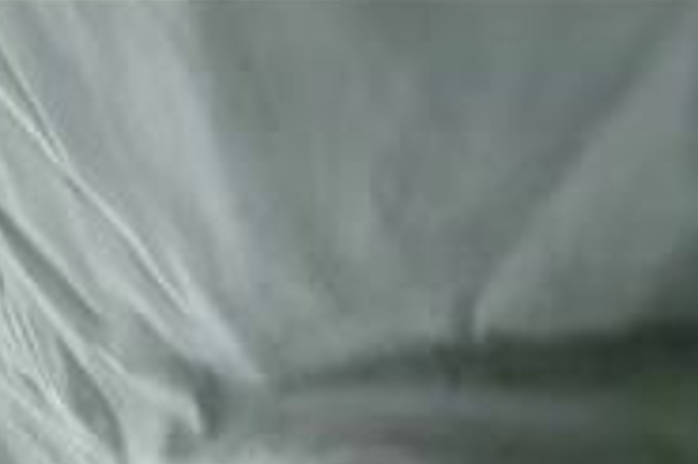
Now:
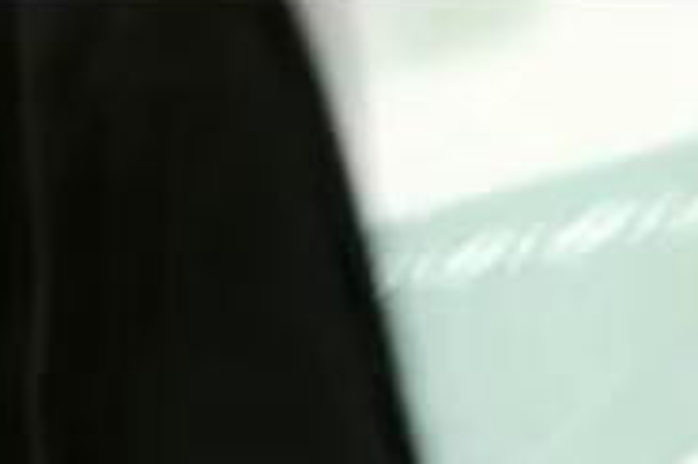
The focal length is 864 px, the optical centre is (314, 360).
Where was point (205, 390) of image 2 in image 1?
out of view
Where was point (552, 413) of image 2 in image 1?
out of view
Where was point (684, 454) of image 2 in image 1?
out of view
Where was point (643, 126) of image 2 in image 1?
out of view
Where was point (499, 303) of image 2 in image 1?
out of view
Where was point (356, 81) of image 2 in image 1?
out of view
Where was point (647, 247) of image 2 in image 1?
out of view
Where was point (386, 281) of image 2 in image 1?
out of view
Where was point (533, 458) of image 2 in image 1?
out of view
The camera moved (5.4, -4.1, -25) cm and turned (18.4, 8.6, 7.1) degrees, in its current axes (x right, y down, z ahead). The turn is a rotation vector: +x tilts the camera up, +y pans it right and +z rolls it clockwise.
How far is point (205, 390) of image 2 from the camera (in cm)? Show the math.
In image 1: out of view, so can't triangulate
Estimated depth ≈ 32.4 cm
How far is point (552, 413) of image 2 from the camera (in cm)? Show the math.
In image 1: out of view, so can't triangulate
Estimated depth ≈ 26.7 cm
